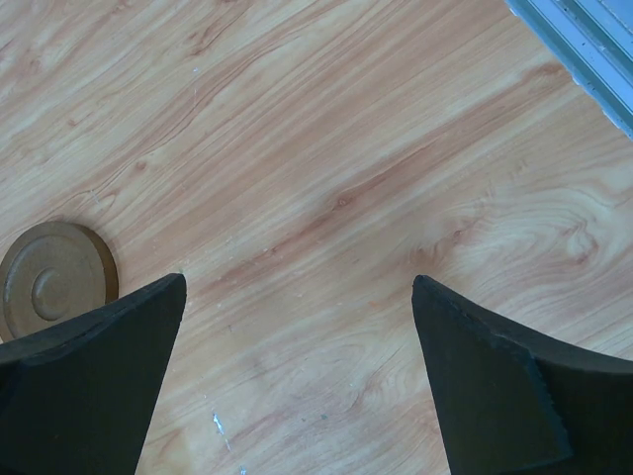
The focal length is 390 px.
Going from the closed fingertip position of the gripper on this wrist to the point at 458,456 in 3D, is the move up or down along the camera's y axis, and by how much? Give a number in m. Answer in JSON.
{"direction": "down", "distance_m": 0.042}

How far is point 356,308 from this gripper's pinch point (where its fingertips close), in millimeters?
91

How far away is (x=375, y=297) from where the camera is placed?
0.23 meters

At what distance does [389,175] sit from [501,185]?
0.209 feet

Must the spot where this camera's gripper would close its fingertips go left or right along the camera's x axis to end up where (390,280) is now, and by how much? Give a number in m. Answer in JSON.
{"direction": "right", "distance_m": 0.052}

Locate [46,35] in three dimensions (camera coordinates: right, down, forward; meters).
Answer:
(-0.235, -0.176, 0.335)

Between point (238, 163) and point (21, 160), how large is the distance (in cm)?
20.7

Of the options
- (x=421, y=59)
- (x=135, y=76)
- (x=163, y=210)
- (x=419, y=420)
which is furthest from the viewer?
(x=135, y=76)

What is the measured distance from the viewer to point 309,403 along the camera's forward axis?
231 mm

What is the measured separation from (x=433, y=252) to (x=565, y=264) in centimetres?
6.8

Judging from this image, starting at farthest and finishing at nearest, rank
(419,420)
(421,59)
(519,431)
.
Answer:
(421,59) → (419,420) → (519,431)

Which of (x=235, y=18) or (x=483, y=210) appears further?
(x=235, y=18)

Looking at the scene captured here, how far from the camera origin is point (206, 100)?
28.0 centimetres

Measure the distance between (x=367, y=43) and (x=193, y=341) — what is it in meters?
0.23

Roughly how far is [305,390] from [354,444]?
41mm

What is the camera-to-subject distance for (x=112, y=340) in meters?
0.10

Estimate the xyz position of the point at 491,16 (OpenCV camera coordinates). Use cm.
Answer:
(10.7, -13.2, 23.0)

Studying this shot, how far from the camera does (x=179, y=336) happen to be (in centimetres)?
26.2

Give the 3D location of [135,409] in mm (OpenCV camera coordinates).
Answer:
(-51, 50, 109)

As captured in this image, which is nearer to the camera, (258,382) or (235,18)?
(258,382)

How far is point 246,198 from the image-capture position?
261 millimetres

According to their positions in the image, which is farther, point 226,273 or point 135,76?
point 135,76

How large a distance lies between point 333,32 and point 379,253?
15.3 cm

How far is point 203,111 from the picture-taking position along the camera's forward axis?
11.00 inches

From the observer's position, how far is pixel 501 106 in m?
0.22

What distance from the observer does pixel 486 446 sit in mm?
88

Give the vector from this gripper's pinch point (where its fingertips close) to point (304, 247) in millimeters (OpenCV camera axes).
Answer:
(0, -11, 96)
